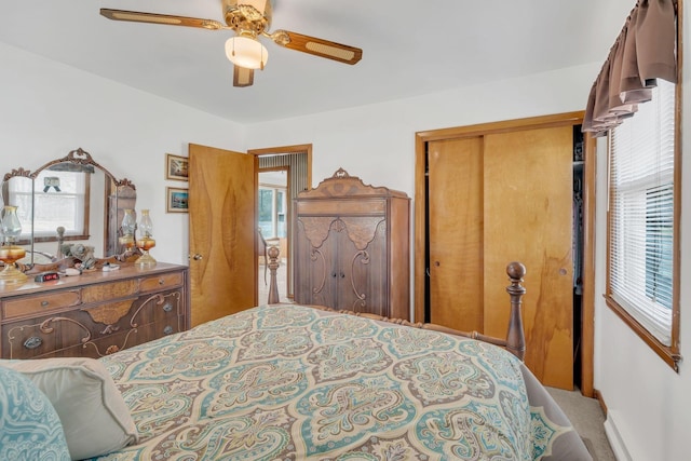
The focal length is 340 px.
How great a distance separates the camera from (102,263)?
8.97 feet

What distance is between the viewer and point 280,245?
8.86 metres

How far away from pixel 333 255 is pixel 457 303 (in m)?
1.25

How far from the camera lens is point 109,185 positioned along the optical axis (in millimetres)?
2877

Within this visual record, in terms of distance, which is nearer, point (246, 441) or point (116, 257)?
point (246, 441)

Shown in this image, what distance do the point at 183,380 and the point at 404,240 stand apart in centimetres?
219

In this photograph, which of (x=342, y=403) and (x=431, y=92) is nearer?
(x=342, y=403)

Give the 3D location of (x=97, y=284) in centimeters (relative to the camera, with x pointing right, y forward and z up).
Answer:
(-164, 227, -36)

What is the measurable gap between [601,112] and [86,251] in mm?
3568

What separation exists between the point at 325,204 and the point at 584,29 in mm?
2064

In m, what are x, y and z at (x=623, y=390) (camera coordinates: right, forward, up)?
(1.60, 1.96, -0.92)

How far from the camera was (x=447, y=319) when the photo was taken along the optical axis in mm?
3174

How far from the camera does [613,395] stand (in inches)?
84.7

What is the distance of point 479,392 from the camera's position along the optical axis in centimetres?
109

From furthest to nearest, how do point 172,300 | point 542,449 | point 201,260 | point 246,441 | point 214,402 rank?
point 201,260
point 172,300
point 542,449
point 214,402
point 246,441

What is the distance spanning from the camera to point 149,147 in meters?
3.18

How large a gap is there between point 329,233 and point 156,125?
1968 millimetres

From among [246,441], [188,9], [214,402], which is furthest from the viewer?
[188,9]

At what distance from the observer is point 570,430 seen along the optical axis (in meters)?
1.32

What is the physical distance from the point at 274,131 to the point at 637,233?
3.42 m

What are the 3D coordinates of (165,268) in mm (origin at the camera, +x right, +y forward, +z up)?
(-1415, 2689, -297)

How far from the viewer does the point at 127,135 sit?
9.88 ft
